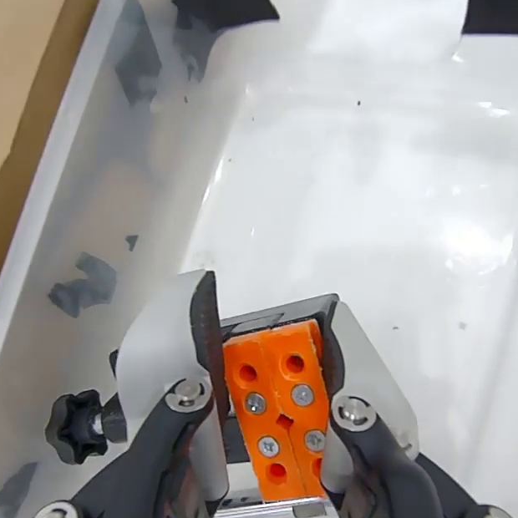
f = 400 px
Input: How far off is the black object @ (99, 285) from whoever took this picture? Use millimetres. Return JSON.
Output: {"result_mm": 187}
